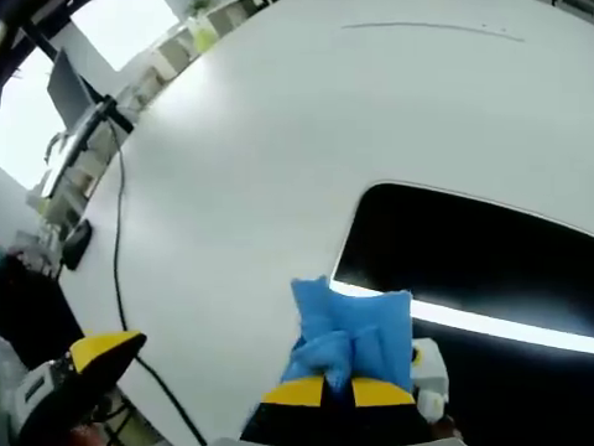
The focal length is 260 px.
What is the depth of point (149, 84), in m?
2.726
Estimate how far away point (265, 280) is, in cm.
17.0
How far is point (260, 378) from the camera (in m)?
0.147
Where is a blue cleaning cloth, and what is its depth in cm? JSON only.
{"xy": [350, 335], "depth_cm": 11.0}
